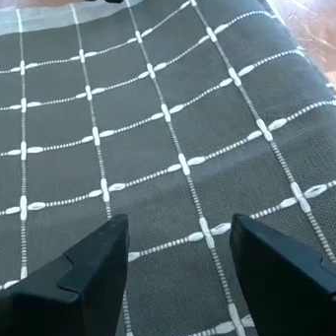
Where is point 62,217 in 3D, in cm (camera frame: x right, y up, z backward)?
(-4.8, -2.2, -14.1)

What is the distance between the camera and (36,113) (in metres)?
0.178

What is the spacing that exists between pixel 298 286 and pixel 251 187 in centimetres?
7.1

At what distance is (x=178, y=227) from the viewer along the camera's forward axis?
132 millimetres

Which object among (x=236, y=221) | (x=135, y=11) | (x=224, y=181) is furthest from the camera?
(x=135, y=11)

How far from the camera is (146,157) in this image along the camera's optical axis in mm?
154

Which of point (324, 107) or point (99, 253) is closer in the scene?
point (99, 253)

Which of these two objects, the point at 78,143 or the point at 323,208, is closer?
the point at 323,208

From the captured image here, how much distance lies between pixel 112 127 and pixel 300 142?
0.090 metres

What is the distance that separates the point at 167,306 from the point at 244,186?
58mm

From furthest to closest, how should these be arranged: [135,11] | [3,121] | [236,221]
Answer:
[135,11]
[3,121]
[236,221]

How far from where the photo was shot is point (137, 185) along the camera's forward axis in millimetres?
145

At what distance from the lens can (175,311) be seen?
0.372 feet

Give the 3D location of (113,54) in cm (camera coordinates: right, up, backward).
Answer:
(-3.4, 7.1, -20.0)

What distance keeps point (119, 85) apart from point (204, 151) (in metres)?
0.068

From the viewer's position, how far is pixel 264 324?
0.269 feet

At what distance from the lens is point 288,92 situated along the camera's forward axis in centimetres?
15.5

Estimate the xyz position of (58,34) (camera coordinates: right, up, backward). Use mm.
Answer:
(-76, 93, -218)

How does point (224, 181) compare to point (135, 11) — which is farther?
point (135, 11)

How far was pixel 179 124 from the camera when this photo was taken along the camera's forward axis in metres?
0.162

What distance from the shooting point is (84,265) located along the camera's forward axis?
6.7cm

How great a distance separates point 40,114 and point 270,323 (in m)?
0.155

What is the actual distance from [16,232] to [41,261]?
0.020 meters
